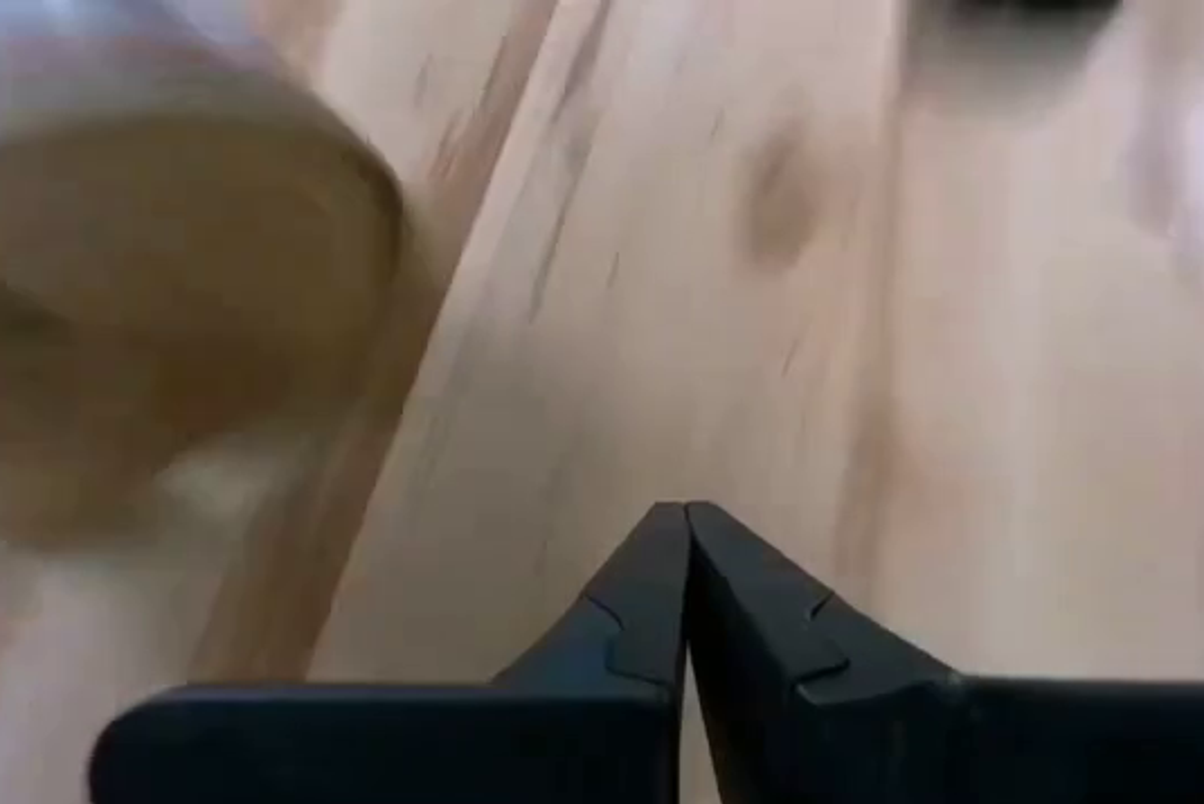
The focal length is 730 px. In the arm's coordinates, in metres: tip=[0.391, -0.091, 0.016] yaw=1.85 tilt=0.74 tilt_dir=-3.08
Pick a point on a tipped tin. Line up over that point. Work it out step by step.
Tipped tin: pixel (124, 293)
Going straight down, the gripper lands at: (652, 565)
Error right in the picture ≈ -0.092 m
Error up in the picture ≈ 0.040 m
Picture right, in the arm's axes = (cos(yaw), sin(yaw)) = (cos(1.85), sin(1.85)) = (-0.276, 0.961)
Picture up, in the arm's axes = (-sin(yaw), cos(yaw)) = (-0.961, -0.276)
Move = error right · picture right + error up · picture up = -0.092 · (-0.276, 0.961) + 0.040 · (-0.961, -0.276) = (-0.013, -0.099) m
Goal = tip + move = (0.391, -0.091) + (-0.013, -0.099) = (0.378, -0.190) m
Distance to move = √((-0.013)² + (-0.099)²) = 0.100 m
Lined up before the move (within 0.02 m)? 0.100 ≥ 0.02, so no
